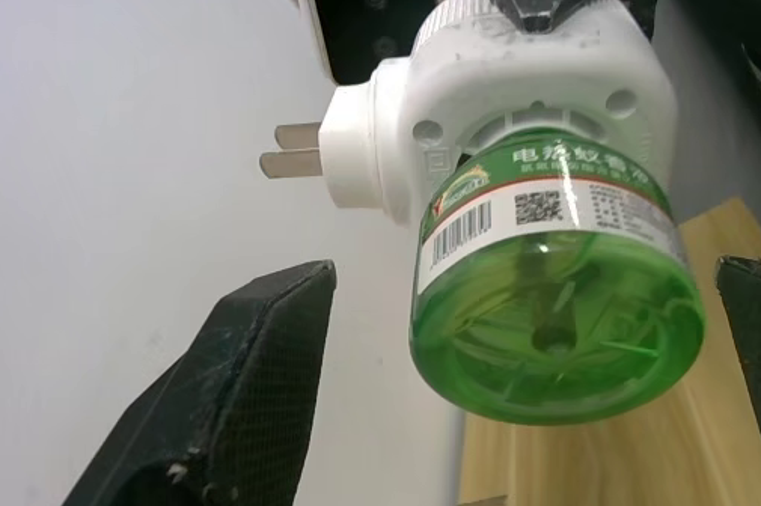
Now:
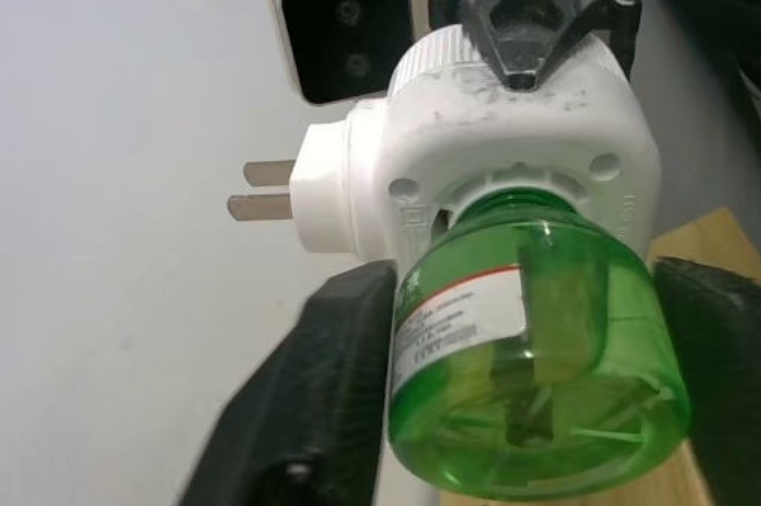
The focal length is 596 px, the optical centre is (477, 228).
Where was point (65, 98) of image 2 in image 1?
[86, 101]
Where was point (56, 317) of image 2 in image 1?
[84, 314]
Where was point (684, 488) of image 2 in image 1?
[704, 475]
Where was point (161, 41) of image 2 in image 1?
[177, 44]
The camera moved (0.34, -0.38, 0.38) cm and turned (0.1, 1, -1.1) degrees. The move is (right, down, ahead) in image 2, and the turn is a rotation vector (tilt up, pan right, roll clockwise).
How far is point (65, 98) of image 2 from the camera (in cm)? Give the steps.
Match in image 1: (86, 101)
Lens distortion: small
With the camera's turn undone = (86, 101) rotated by (-0.1, -1, 1.1) degrees = (74, 93)
Shift in x = 74 - 65 = 9 px, too small to triangulate
Depth ≈ 36.3 cm
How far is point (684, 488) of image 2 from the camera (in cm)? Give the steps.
Match in image 1: (704, 475)
Lens distortion: small
With the camera's turn undone = (704, 475) rotated by (-0.1, -1, 1.1) degrees = (688, 479)
Shift in y = 479 - 488 = -9 px, too small to triangulate
Depth ≈ 35.1 cm
